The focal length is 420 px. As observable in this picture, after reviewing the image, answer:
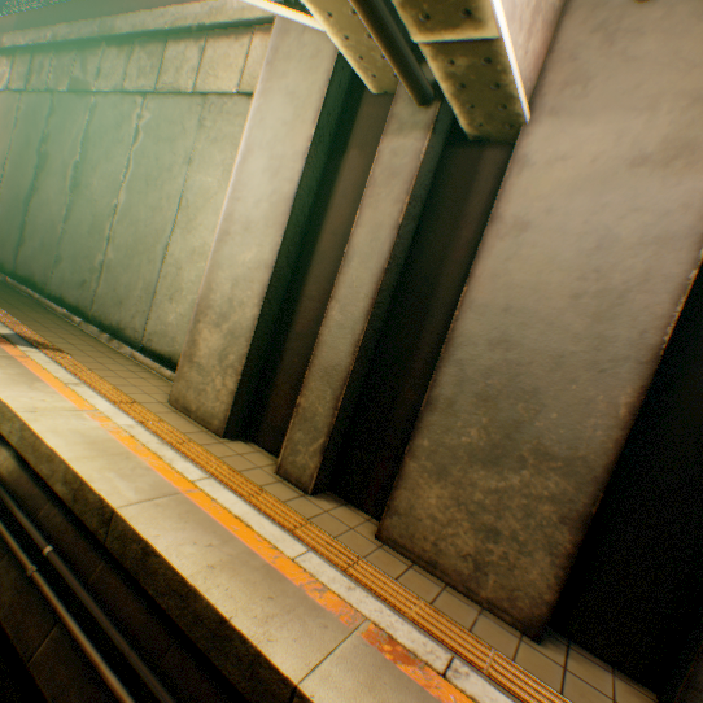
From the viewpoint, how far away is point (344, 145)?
524cm

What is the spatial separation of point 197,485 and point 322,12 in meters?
4.64

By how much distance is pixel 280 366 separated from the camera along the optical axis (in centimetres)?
545

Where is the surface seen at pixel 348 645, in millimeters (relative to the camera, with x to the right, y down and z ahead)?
(-19, 1958, 2685)

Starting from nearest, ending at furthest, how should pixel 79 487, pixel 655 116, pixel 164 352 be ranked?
pixel 655 116
pixel 79 487
pixel 164 352

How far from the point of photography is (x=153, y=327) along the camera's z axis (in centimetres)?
771

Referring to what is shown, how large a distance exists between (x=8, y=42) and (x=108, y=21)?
5.36 metres

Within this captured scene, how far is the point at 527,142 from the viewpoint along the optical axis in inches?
147

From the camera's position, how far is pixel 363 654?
2650 millimetres

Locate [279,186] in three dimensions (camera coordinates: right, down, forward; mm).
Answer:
(-886, -2038, 5249)

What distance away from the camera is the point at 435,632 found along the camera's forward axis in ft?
9.89

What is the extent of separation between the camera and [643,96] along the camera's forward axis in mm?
3310

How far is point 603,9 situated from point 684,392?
322 centimetres

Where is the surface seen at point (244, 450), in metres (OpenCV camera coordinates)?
(-1.35, 1.27, 5.23)

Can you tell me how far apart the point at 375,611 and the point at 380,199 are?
384 cm

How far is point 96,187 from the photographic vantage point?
30.2 feet

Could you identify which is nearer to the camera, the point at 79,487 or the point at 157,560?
the point at 157,560

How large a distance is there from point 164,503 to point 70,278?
8.02 metres

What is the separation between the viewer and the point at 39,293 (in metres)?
10.00

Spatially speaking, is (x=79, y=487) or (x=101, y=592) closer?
(x=101, y=592)

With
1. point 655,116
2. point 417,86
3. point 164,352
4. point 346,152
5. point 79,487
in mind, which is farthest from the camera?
point 164,352

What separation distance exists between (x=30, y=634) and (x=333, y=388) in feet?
10.7

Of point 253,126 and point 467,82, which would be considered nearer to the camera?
point 467,82
